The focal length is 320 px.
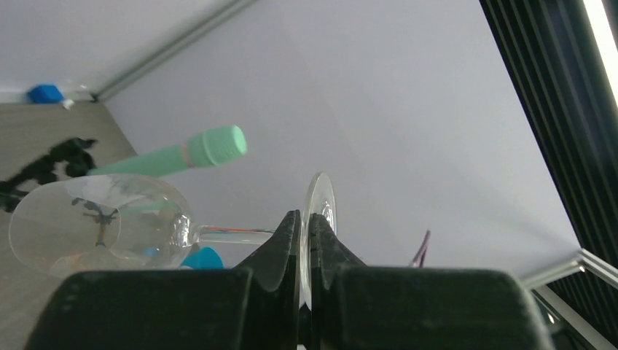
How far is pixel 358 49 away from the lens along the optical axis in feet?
2.51

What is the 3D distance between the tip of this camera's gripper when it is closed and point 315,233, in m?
0.04

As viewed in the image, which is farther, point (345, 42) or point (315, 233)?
point (345, 42)

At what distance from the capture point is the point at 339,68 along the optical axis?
780 millimetres

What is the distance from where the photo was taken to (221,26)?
2.524 feet

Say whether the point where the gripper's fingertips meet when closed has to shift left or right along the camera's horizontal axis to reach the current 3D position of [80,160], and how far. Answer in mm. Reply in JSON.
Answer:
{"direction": "left", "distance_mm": 282}

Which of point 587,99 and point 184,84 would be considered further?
point 587,99

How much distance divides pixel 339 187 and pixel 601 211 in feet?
9.10

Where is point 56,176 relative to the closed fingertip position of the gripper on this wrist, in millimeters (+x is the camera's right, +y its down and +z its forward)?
(-325, -18, 256)

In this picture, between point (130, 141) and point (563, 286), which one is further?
point (563, 286)

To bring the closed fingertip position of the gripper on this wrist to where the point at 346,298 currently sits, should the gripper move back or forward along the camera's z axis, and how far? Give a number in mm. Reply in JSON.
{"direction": "back", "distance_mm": 117}

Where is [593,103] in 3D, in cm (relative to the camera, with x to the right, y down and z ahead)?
(185.7, -46.9, 203.3)

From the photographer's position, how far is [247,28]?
2.519ft

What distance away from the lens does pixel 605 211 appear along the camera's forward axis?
2442 mm

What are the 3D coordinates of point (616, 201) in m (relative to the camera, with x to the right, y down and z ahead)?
(2.287, 0.192, 2.318)

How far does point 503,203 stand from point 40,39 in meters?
1.06

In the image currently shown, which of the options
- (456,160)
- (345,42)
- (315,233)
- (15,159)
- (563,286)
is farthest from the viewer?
(563,286)

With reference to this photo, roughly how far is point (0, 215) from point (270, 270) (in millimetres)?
600

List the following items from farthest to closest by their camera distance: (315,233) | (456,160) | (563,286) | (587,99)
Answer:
(563,286) → (587,99) → (456,160) → (315,233)

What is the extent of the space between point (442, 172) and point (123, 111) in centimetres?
86.3

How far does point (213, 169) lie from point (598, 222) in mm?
3164

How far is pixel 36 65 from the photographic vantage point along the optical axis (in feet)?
1.85

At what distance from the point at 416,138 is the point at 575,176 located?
95.90 inches

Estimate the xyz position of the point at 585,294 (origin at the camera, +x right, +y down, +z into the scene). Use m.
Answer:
(3.099, 1.327, 3.494)

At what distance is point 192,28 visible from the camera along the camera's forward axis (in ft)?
2.47

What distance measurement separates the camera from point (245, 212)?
34.86 inches

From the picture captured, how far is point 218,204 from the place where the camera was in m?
0.88
